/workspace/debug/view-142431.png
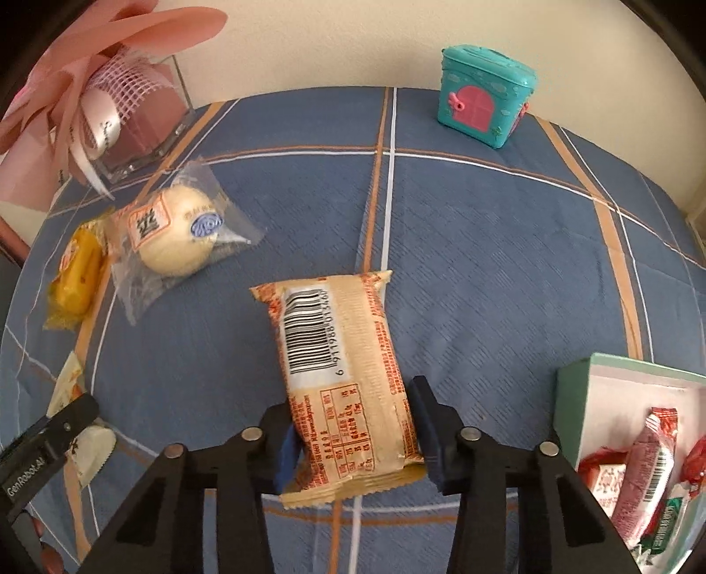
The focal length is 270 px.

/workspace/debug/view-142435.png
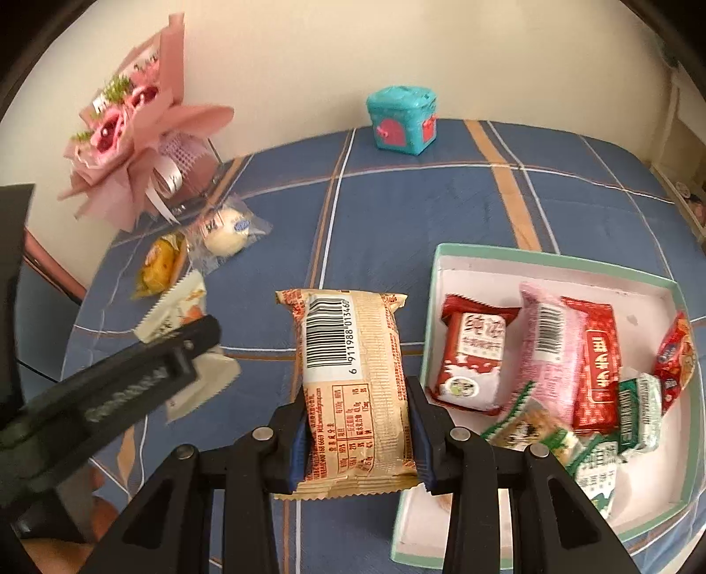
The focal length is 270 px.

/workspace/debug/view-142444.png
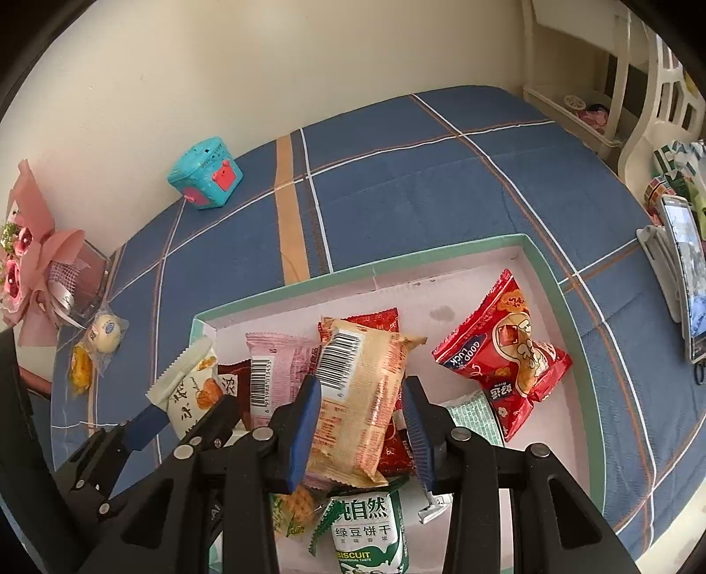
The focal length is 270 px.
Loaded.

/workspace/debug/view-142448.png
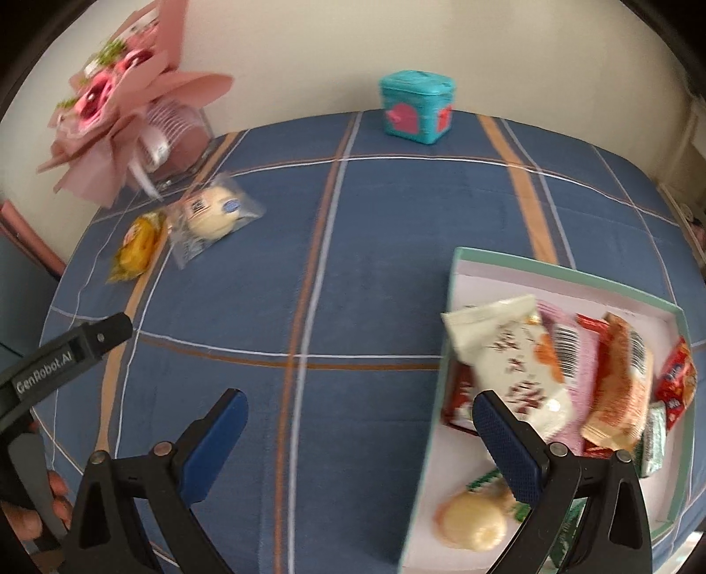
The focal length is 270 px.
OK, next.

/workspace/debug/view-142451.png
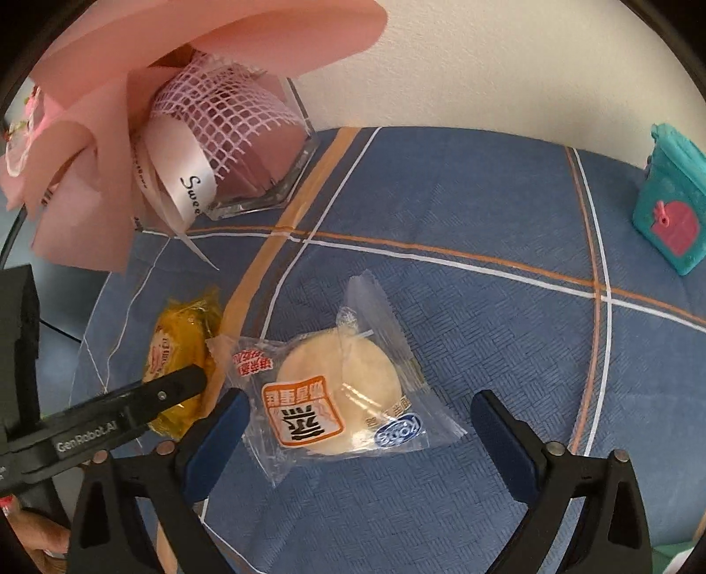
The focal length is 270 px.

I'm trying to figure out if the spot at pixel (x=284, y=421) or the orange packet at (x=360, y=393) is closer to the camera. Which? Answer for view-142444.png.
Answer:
spot at pixel (x=284, y=421)
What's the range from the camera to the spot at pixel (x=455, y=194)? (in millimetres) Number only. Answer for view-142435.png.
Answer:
268
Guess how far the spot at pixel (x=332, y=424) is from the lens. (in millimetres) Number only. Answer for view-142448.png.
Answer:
172
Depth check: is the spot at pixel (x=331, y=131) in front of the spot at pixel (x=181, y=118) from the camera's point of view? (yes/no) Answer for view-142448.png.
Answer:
no
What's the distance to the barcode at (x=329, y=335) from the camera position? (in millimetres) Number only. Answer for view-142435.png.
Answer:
106
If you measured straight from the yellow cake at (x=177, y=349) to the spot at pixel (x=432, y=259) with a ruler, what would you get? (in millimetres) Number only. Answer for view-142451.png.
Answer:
168
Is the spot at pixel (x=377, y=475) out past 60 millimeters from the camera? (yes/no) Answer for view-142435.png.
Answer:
yes
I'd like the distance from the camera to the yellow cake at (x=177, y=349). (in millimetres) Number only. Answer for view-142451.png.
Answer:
144
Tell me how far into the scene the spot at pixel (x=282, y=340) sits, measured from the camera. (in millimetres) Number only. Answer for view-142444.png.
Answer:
188
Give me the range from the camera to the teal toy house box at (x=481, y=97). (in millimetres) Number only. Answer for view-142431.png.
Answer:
158
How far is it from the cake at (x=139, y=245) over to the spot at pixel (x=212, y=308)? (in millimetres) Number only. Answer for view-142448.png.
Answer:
153
